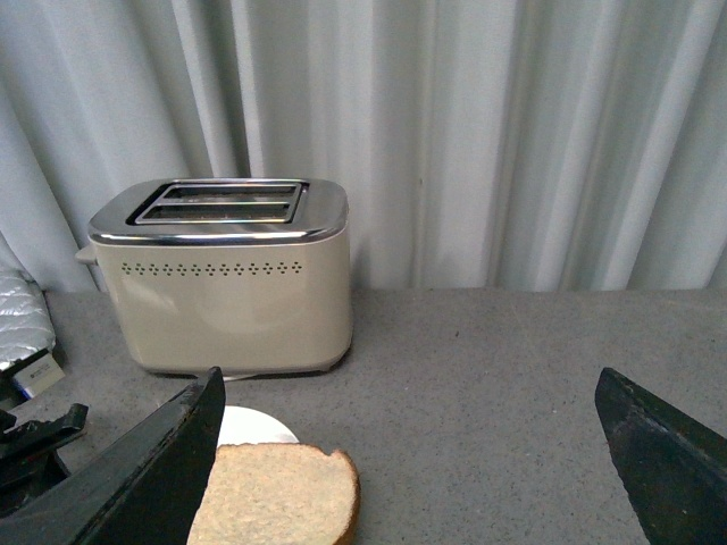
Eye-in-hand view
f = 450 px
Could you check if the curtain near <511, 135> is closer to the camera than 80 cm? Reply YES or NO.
YES

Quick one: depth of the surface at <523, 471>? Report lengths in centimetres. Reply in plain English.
Along the camera's viewing axis, the surface at <523, 471> is 39.9 cm out.

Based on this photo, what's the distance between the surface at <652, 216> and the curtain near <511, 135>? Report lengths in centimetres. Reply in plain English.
The distance from the surface at <652, 216> to the curtain near <511, 135> is 23.9 cm.

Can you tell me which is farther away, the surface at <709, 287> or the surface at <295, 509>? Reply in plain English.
Of the two, the surface at <709, 287> and the surface at <295, 509>, the farther is the surface at <709, 287>.

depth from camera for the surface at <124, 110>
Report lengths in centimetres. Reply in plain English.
The estimated depth of the surface at <124, 110> from the camera is 52.9 cm.

